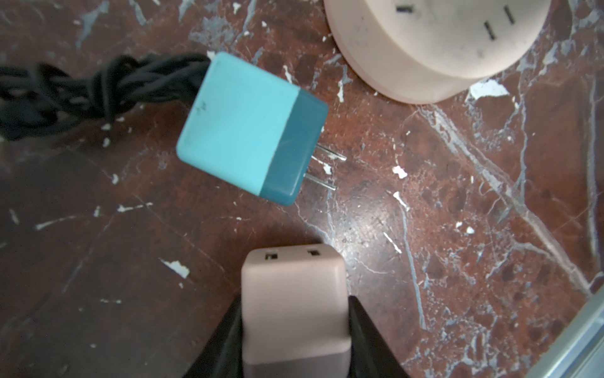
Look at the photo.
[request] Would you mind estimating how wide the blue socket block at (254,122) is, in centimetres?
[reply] Looks like 4.4 centimetres.
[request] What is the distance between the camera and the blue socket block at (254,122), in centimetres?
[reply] About 7.5 centimetres.
